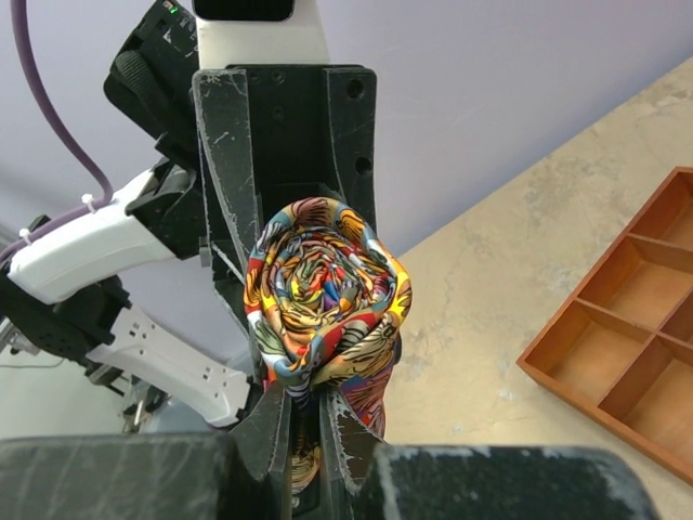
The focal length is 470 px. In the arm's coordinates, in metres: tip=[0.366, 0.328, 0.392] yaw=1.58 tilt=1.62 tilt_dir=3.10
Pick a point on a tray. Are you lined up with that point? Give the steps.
Tray: at (646, 352)
Going straight down, the gripper lands at: (308, 381)
Offset right in the picture ≈ 0.092 m
Offset up in the picture ≈ 0.172 m
Picture right, in the arm's axes = (cos(yaw), sin(yaw)) = (cos(1.58), sin(1.58)) = (-0.009, 1.000)
Picture up, in the arm's axes = (-sin(yaw), cos(yaw)) = (-1.000, -0.009)
Move = offset right × picture right + offset up × picture up = 0.092 × (-0.009, 1.000) + 0.172 × (-1.000, -0.009) = (-0.173, 0.090) m
Goal = tip + move = (0.366, 0.328) + (-0.173, 0.090) = (0.193, 0.418) m
Distance to move = √((-0.173)² + 0.090²) = 0.195 m
Lined up (within 0.02 m)? 0.195 ≥ 0.02, so no
